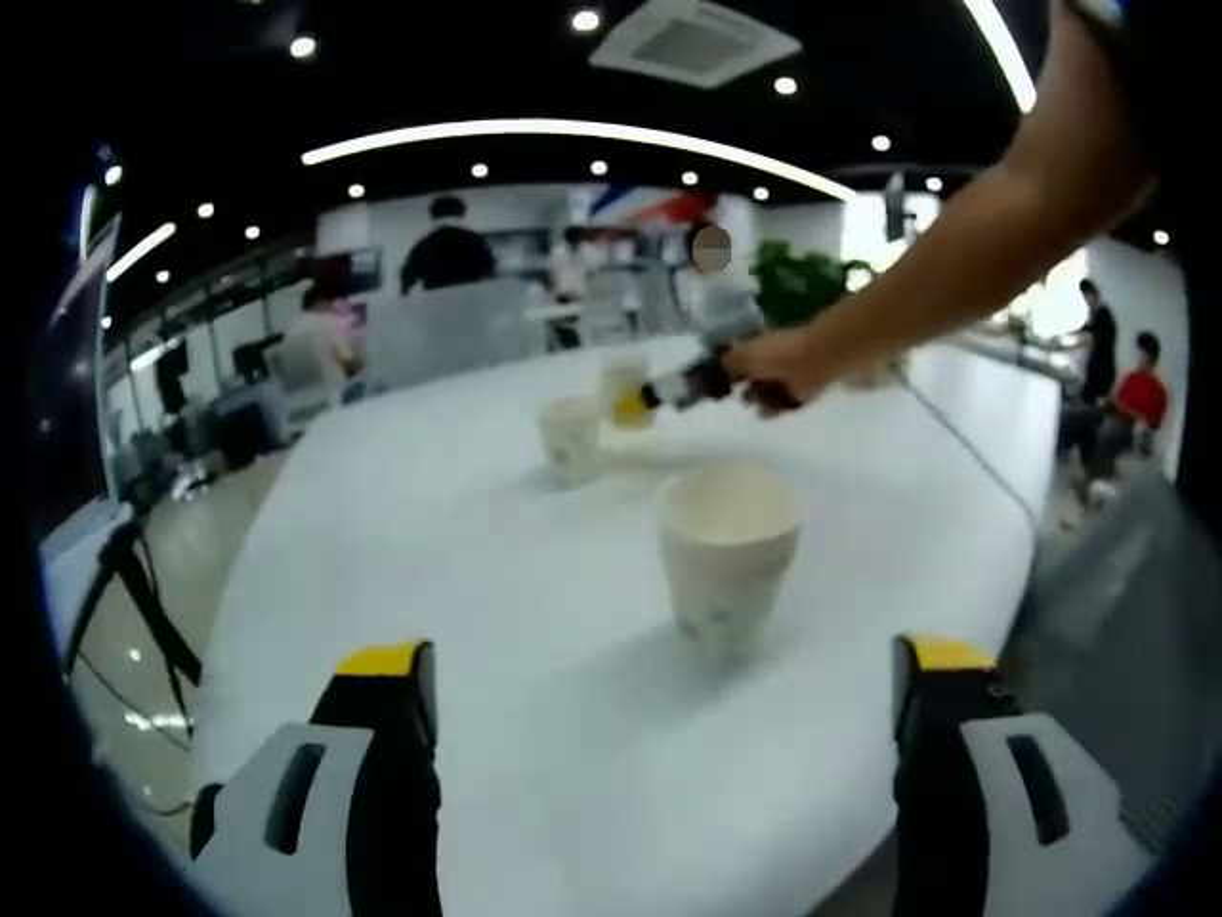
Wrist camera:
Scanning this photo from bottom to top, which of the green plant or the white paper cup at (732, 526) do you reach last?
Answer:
the green plant
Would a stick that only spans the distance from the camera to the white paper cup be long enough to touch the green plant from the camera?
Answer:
no
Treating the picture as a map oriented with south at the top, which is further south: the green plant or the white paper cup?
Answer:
the green plant
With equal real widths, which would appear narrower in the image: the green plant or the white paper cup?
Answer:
the green plant
